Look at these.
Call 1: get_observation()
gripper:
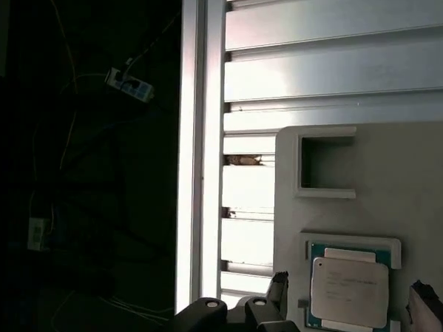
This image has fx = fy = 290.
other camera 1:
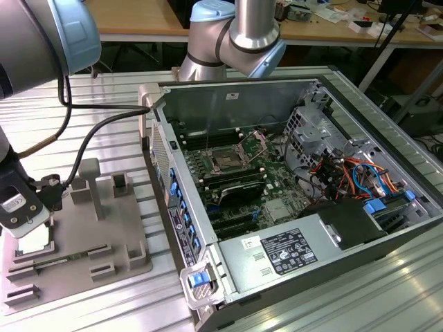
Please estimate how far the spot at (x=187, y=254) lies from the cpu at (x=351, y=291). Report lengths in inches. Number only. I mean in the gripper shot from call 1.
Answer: 4.4
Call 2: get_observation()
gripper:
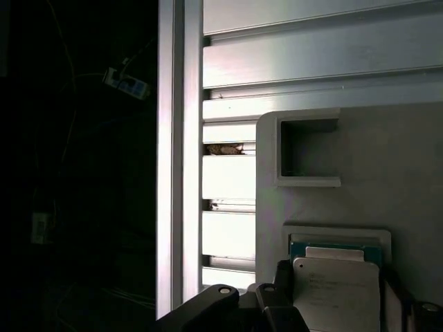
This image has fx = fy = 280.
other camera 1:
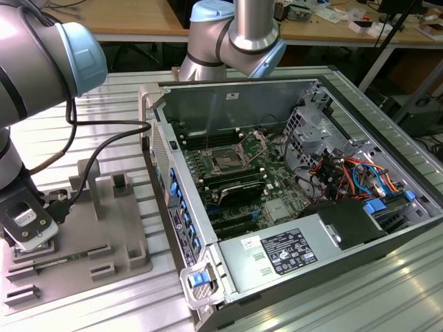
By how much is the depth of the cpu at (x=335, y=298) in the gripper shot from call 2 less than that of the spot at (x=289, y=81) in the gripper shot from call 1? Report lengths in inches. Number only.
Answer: 2.1
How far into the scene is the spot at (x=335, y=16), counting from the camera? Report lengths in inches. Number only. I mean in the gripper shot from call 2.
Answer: 6.3
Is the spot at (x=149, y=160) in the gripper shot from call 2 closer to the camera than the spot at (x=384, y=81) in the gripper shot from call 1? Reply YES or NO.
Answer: NO.
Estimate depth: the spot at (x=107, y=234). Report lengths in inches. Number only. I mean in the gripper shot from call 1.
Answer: 45.5
